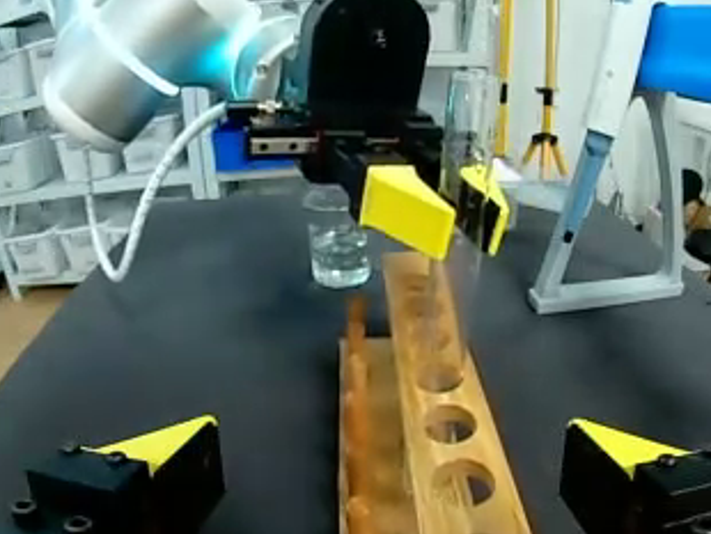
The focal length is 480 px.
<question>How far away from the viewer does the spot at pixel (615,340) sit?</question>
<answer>35.3 centimeters.</answer>
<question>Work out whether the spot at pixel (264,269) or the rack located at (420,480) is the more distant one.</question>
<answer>The spot at pixel (264,269).</answer>
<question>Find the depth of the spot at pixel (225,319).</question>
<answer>42.6 centimeters.</answer>
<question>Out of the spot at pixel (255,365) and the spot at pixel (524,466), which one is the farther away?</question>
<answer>The spot at pixel (255,365).</answer>
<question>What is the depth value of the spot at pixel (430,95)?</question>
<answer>226.6 centimeters.</answer>
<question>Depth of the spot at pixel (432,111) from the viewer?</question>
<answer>229.6 centimeters.</answer>
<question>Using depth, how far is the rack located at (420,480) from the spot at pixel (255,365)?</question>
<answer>23.1 centimeters.</answer>
